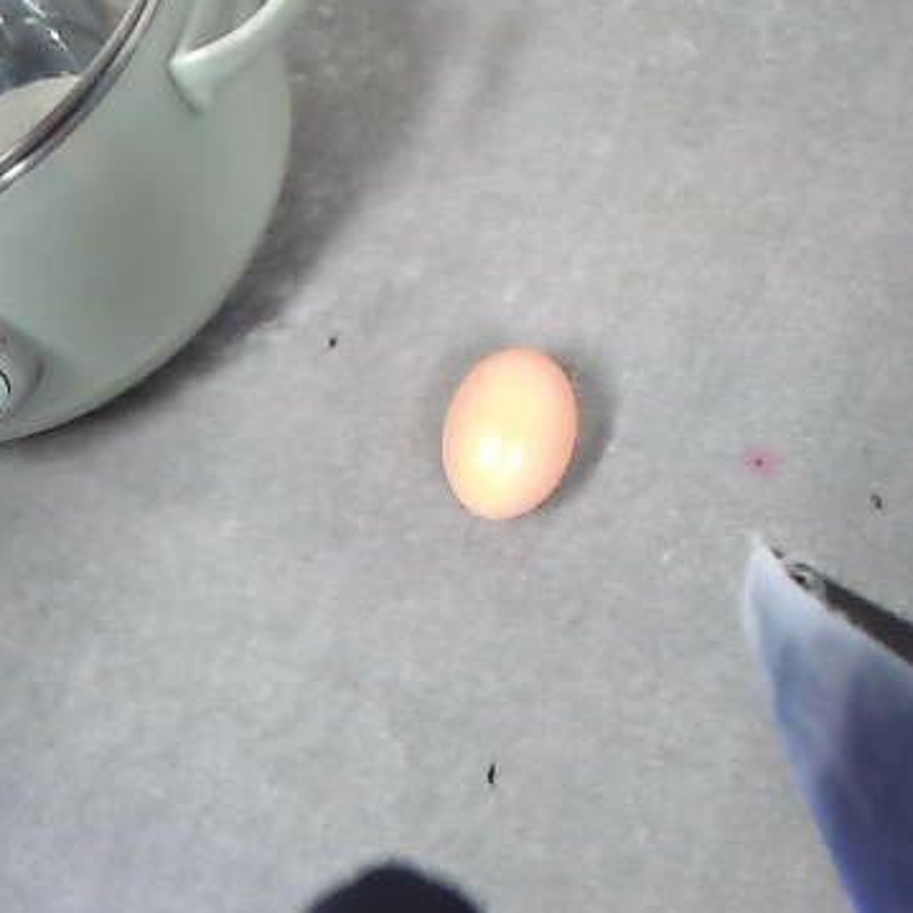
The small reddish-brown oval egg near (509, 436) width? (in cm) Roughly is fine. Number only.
4
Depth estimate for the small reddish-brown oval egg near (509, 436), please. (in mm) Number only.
364
